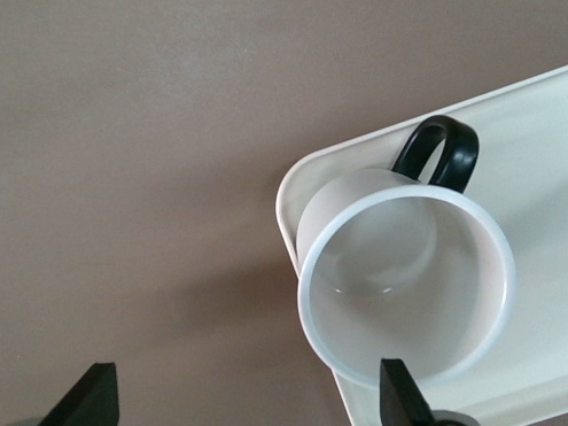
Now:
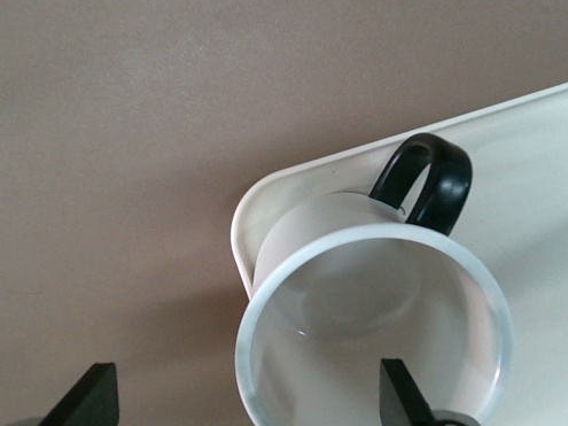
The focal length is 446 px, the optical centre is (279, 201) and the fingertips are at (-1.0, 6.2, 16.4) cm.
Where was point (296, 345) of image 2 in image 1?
[334, 301]
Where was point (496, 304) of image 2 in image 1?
[501, 247]
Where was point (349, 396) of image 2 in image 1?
[382, 337]
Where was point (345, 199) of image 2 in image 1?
[372, 173]
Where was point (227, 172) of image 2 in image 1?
[270, 155]
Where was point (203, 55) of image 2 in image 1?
[247, 57]
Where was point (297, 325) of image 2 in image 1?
[333, 284]
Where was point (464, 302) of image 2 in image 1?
[474, 251]
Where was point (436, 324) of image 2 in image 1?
[451, 271]
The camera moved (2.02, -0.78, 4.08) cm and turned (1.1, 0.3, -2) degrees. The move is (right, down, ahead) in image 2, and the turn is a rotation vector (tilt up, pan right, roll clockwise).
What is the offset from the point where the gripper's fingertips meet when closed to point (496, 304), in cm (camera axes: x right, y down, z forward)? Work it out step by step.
In image 1: (501, 247)
Lens distortion: small
Without the rotation = (501, 247) rotated by (-1.1, -0.3, 2) degrees = (497, 263)
Parallax in y = 263 - 304 = -41 px
Pixels from centre = 263 - 201 = 62 px
Depth = (focal length * move down - pixels from centre * move ahead) / parallax = (446 * (-0.78) - 62 * 4.08) / (-41) = (-347.88 - 252.96) / (-41) = -600.84 / (-41) = 14.7 cm
Right of the camera = (x - centre x) * depth / focal length = (496 - 279) * 14.7 / 446 = 7.2 cm
Down from the camera = (y - centre y) * depth / focal length = (304 - 201) * 14.7 / 446 = 3.4 cm
Offset = (right, down, depth) - fingertips = (7.2, 3.4, 14.7) - (-1.0, 6.2, 16.4) = (8.2, -2.8, -1.7) cm
Would closing now pinch that exact spot? no
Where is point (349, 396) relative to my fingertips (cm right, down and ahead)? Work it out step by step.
In image 1: (382, 337)
Lens distortion: small
Without the rotation = (382, 337) rotated by (-1.1, -0.3, 2) degrees = (375, 350)
Parallax in y = 350 - 396 = -46 px
Pixels from centre = 350 - 201 = 149 px
Depth = (focal length * move down - pixels from centre * move ahead) / parallax = (446 * (-0.78) - 149 * 4.08) / (-46) = (-347.88 - 607.92) / (-46) = -955.8 / (-46) = 20.8 cm
Right of the camera = (x - centre x) * depth / focal length = (349 - 279) * 20.8 / 446 = 3.3 cm
Down from the camera = (y - centre y) * depth / focal length = (396 - 201) * 20.8 / 446 = 9.1 cm
Offset = (right, down, depth) - fingertips = (3.3, 9.1, 20.8) - (-1.0, 6.2, 16.4) = (4.3, 2.9, 4.4) cm
Would closing now pinch that exact spot? no
